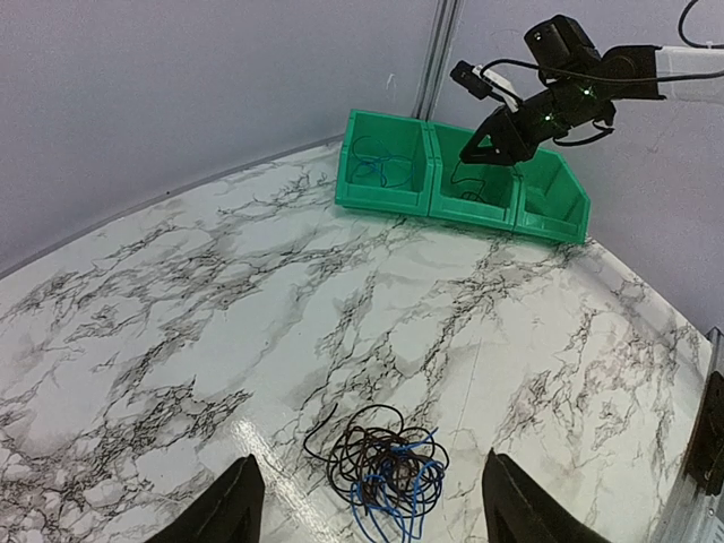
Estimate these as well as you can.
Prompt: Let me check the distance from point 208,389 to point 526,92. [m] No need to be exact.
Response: Measured in 3D, the distance from point 208,389 to point 526,92 is 0.67 m.

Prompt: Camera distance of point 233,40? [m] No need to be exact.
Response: Point 233,40 has a depth from the camera of 0.42 m.

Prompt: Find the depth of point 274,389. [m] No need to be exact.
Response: The depth of point 274,389 is 0.33 m.

